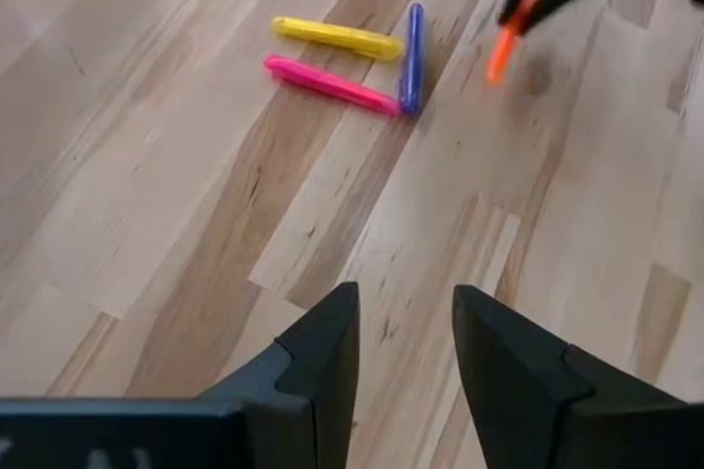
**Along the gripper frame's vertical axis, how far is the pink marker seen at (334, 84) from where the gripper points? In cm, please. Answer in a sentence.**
For the arm to point straight at the pink marker seen at (334, 84), its up/down shift in the tool frame is 4.1 cm up.

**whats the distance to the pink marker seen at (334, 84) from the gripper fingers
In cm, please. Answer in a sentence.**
From the end effector fingertips to the pink marker seen at (334, 84) it is 21.2 cm.

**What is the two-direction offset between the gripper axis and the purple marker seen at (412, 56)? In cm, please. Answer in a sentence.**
Aligning the claw with the purple marker seen at (412, 56) in the tool frame takes 1.6 cm to the right and 5.8 cm up.

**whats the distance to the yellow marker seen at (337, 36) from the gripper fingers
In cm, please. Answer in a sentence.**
From the end effector fingertips to the yellow marker seen at (337, 36) it is 24.2 cm.

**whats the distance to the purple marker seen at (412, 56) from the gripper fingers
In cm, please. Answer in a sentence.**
From the end effector fingertips to the purple marker seen at (412, 56) it is 24.0 cm.

